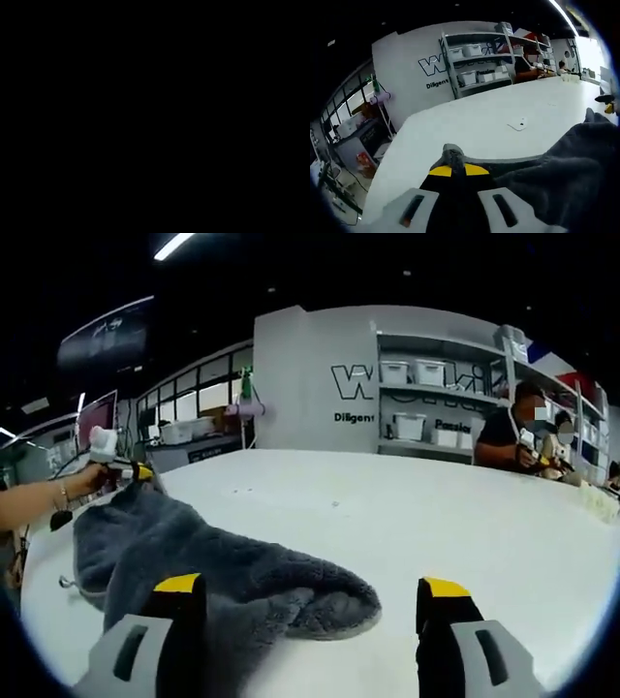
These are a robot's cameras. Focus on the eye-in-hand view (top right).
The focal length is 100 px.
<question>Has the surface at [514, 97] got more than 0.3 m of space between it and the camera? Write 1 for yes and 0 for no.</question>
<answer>1</answer>
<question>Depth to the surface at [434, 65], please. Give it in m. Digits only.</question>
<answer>2.14</answer>
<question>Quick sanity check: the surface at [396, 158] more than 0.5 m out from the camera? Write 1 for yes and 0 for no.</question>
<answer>0</answer>
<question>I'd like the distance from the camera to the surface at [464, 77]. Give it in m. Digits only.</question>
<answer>1.98</answer>
